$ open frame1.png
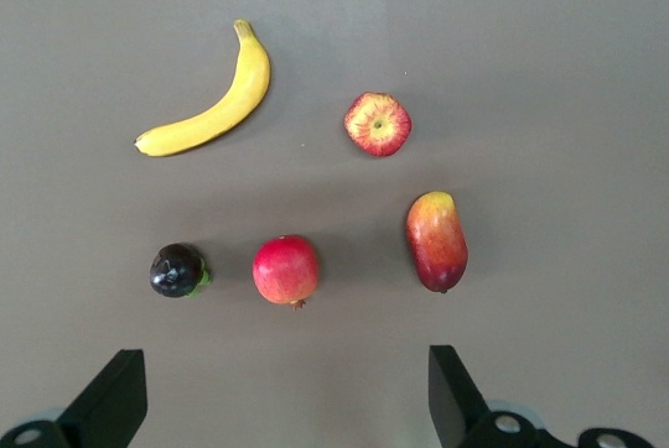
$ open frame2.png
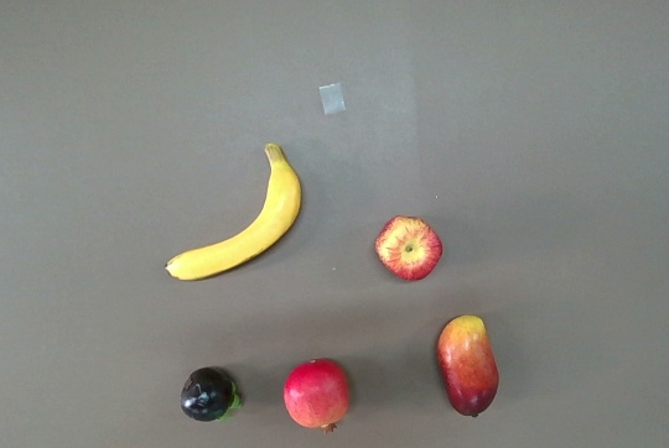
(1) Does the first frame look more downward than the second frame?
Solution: yes
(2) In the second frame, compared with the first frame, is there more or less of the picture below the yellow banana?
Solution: less
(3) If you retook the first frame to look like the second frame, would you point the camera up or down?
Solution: up
